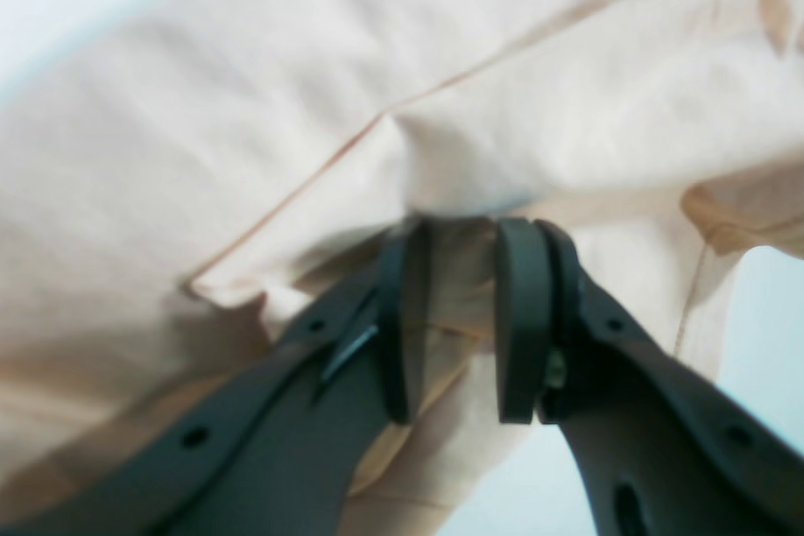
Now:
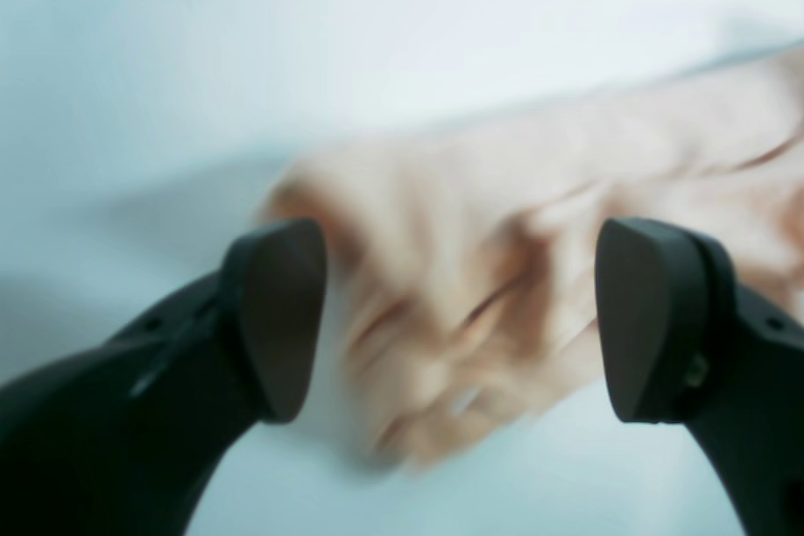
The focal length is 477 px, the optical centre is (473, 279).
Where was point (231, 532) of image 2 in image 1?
out of view
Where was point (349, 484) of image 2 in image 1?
out of view
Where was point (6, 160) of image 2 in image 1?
out of view
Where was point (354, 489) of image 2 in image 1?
out of view
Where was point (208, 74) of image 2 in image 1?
out of view
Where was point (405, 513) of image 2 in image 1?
out of view
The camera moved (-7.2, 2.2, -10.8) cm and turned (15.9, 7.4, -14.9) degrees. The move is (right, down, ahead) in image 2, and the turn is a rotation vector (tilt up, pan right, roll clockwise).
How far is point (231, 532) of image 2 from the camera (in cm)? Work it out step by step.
Same point in image 1: out of view, so can't triangulate
Depth ≈ 15.1 cm
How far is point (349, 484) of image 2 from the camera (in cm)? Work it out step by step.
Same point in image 1: out of view, so can't triangulate
Depth ≈ 16.8 cm
